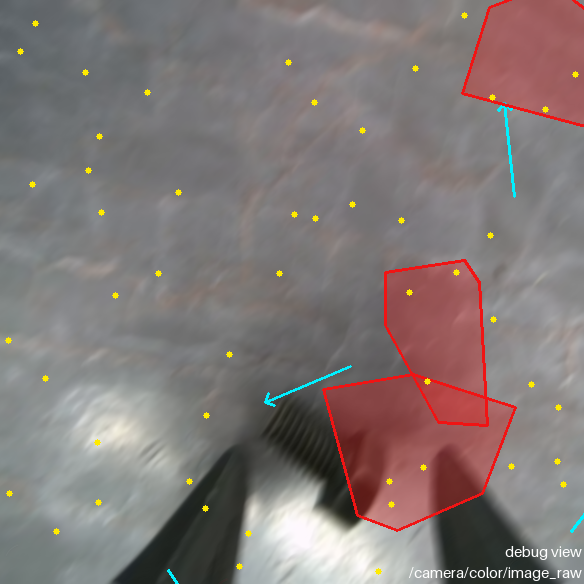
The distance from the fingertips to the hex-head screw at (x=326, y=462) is one centimetre.
